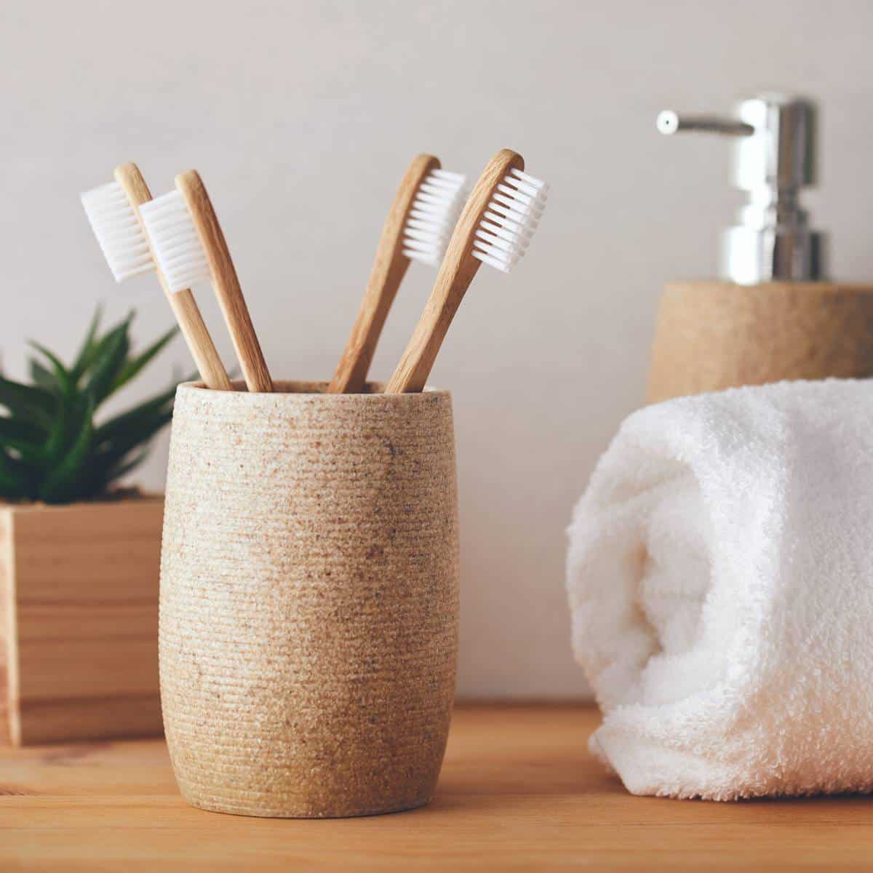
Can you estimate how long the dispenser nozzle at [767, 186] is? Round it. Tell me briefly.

I'd guess 6 cm.

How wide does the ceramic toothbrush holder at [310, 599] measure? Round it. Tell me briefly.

About 8 cm, judging by the image.

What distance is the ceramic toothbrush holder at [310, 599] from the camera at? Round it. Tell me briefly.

48 cm.

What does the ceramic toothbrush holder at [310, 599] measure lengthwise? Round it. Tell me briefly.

Looks like 11 cm.

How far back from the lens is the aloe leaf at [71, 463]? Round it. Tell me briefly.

Roughly 59 cm from the viewpoint.

